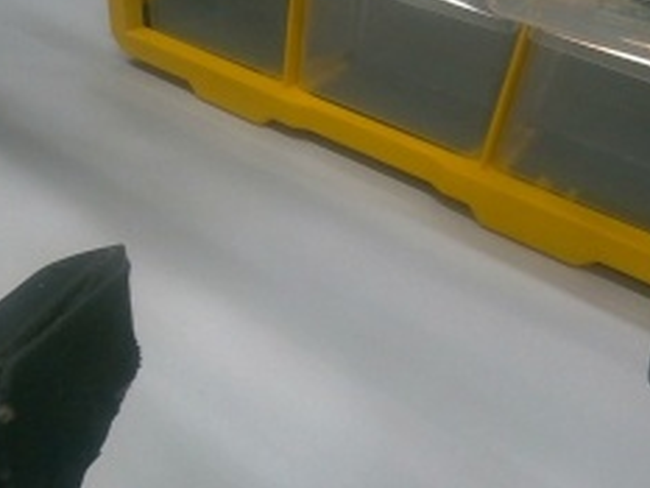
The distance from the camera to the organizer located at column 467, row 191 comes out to 297 mm.
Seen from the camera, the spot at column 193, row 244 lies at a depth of 267 mm.
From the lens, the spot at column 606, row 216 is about 275 mm away.
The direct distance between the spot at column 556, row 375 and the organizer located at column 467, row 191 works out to 103 mm.
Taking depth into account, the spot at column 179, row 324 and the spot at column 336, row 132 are 150 mm apart.
